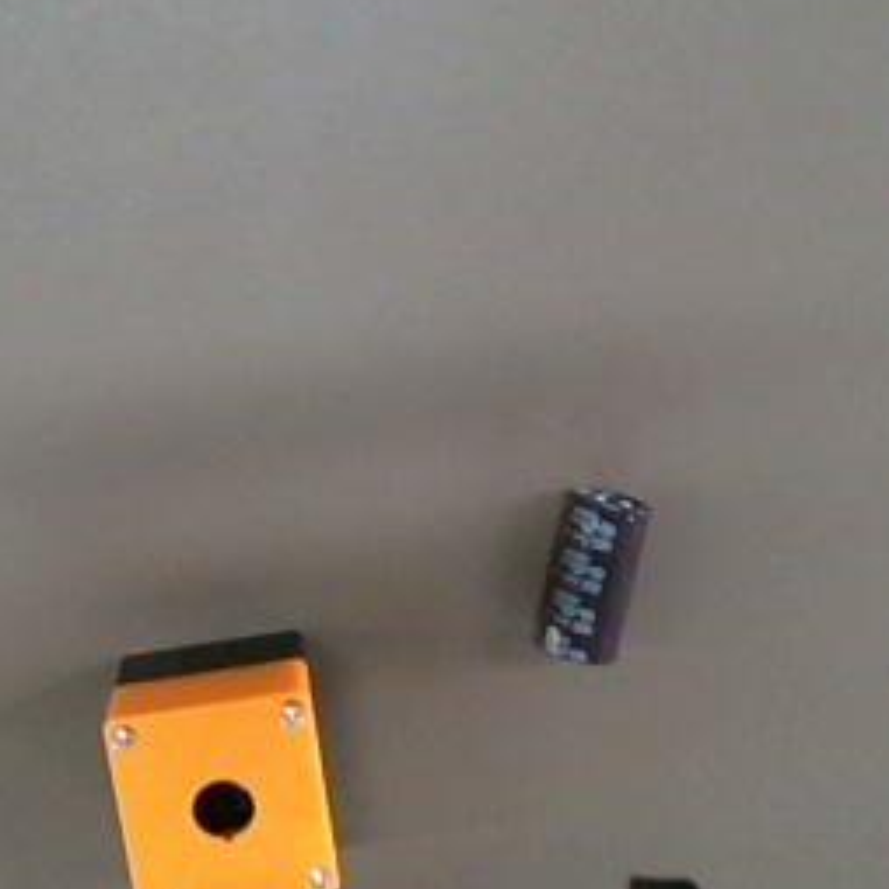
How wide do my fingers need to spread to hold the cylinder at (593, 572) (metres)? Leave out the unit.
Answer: 0.033
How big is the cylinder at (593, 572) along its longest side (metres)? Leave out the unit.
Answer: 0.066
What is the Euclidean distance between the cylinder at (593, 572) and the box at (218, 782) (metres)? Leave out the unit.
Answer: 0.156
